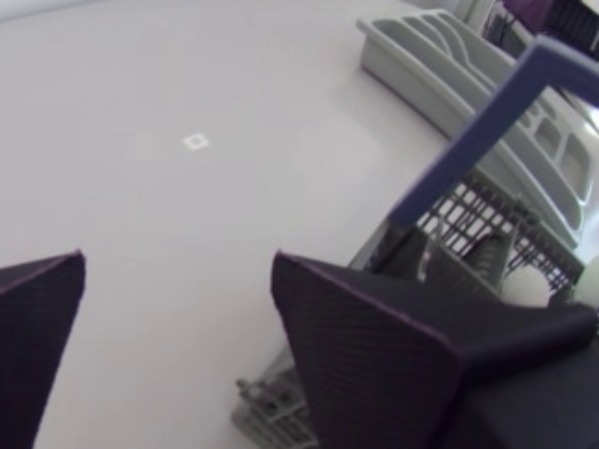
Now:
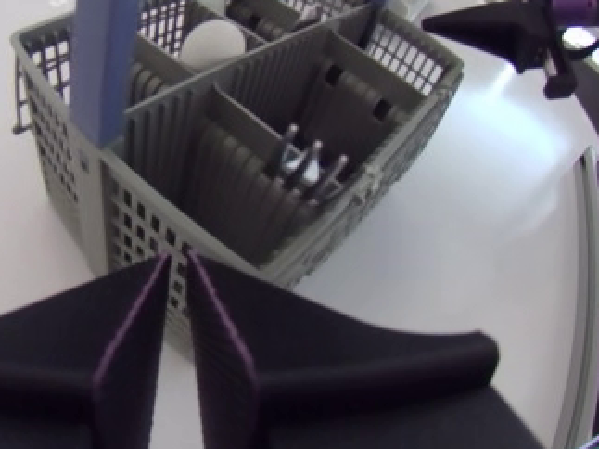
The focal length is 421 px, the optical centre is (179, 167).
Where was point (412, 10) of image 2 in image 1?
[581, 212]
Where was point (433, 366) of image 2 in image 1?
on the gripper
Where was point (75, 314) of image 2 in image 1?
on the gripper
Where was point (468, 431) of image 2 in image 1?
on the gripper
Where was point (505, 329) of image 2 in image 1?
out of view
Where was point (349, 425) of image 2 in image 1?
on the gripper
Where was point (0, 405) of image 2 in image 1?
on the gripper
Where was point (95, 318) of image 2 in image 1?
on the gripper
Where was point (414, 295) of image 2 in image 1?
out of view
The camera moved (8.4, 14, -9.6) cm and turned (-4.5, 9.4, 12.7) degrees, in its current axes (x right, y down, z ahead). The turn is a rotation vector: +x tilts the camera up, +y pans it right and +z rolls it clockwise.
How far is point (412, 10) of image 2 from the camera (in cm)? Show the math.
In image 1: (581, 212)
Lens distortion: too large to triangulate
Estimated depth ≈ 47.6 cm
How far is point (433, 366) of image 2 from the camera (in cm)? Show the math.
In image 1: it moves with the camera, so can't triangulate
Estimated depth ≈ 3.9 cm
